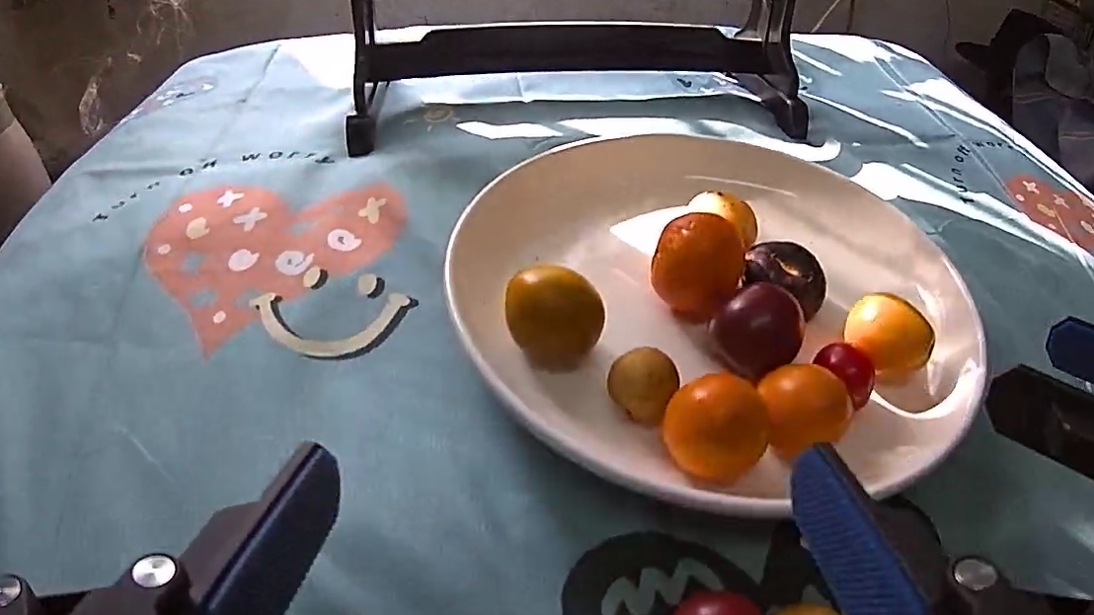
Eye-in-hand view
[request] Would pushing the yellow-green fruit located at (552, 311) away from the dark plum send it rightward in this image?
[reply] no
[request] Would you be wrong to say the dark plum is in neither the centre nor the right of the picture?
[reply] yes
